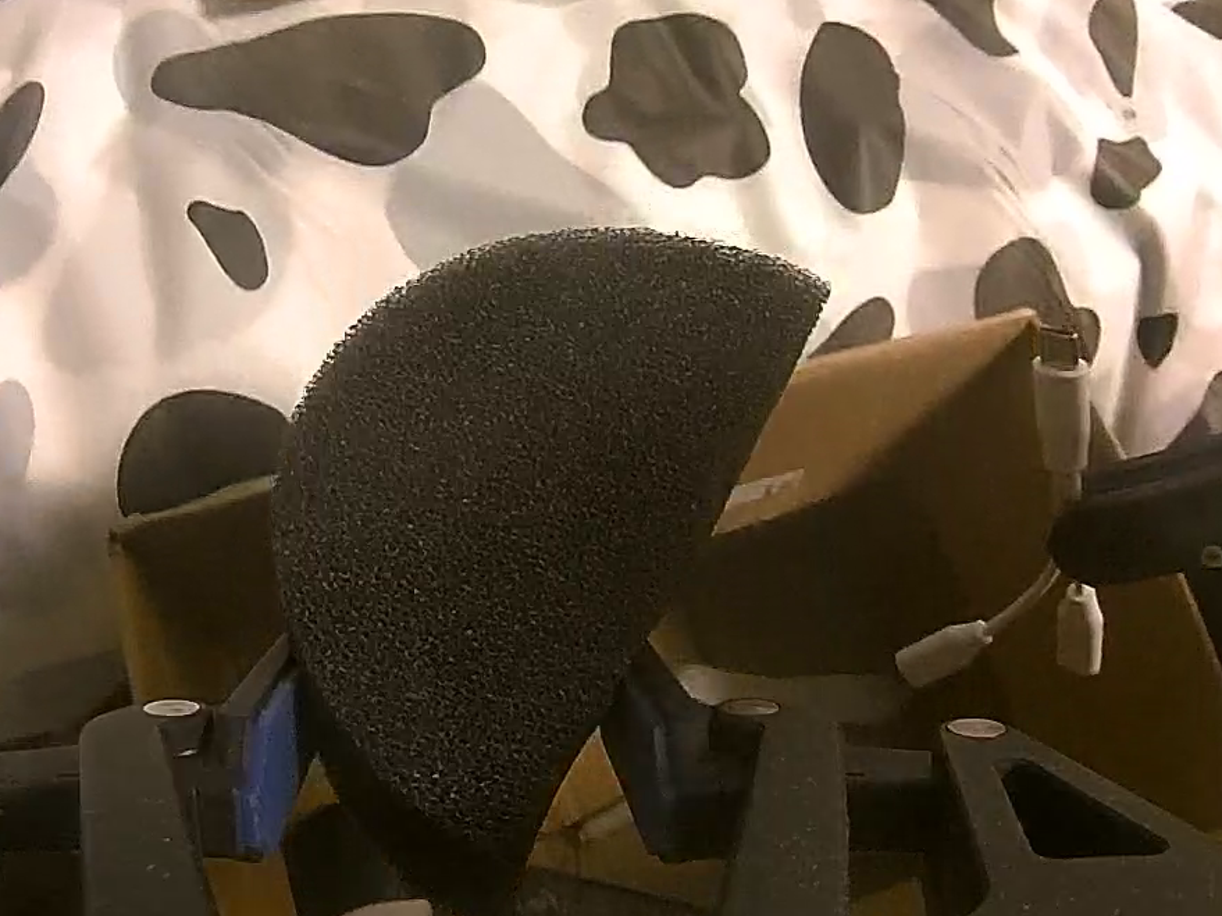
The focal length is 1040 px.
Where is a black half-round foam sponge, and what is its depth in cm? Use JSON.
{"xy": [513, 510], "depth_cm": 13.4}
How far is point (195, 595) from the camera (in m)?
0.247
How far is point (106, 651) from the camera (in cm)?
30.1
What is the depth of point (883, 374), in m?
0.270
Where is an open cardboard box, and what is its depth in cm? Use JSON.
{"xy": [875, 526], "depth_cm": 35.4}
